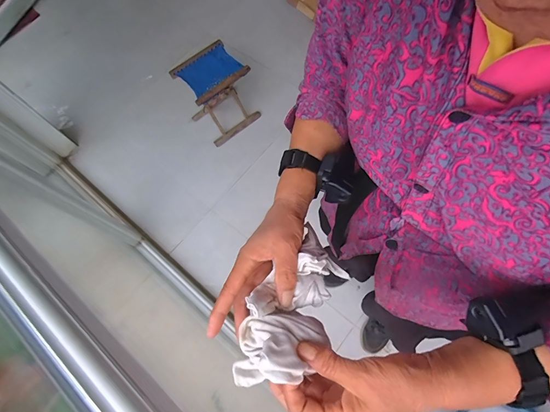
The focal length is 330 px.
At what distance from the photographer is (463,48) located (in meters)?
0.21

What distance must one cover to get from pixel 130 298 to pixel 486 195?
5.069 ft

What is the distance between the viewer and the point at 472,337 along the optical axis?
1.006 ft

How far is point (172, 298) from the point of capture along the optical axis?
1497 mm

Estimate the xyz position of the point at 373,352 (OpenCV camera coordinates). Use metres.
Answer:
(0.374, 0.556, 1.251)

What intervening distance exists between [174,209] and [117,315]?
0.55m

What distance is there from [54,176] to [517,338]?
1972 millimetres

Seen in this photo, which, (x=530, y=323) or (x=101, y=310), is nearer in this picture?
(x=530, y=323)

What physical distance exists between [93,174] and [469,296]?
5.893 feet

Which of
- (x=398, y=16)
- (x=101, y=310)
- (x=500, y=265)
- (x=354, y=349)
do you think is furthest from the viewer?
(x=101, y=310)

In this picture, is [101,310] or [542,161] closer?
[542,161]

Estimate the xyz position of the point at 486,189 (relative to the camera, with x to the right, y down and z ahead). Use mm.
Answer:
(172, -14, 268)

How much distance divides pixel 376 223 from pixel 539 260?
0.17 meters

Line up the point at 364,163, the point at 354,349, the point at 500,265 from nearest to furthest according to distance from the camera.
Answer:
1. the point at 500,265
2. the point at 364,163
3. the point at 354,349

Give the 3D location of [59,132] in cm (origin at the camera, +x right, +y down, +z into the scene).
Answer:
(-113.1, -38.7, 173.3)

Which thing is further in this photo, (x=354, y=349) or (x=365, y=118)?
(x=354, y=349)

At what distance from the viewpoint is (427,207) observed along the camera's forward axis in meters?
0.33

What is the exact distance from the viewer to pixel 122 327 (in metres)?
1.50

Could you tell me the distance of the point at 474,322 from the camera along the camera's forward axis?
28.2 centimetres

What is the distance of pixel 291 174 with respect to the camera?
1.305ft

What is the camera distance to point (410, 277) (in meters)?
0.42

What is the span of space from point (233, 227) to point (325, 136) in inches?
48.84

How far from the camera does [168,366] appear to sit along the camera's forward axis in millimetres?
1446
